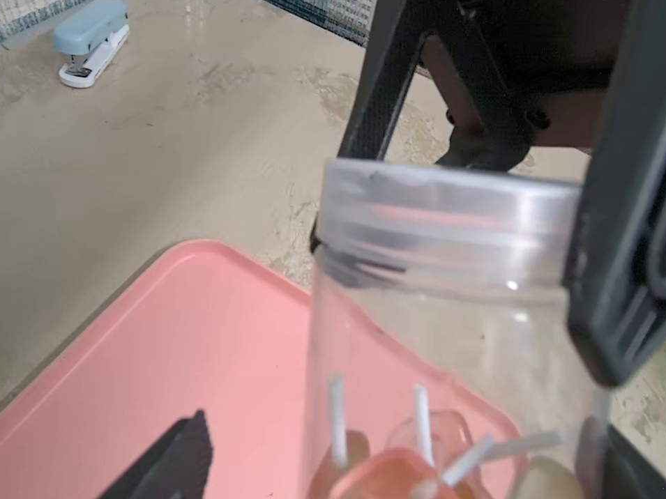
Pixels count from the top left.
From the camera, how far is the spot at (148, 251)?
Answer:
388 millimetres
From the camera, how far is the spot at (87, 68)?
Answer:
470 millimetres
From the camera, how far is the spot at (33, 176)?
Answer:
410 millimetres
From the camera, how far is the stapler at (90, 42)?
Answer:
449 millimetres
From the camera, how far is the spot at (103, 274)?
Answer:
372 millimetres
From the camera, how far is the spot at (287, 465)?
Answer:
314 millimetres
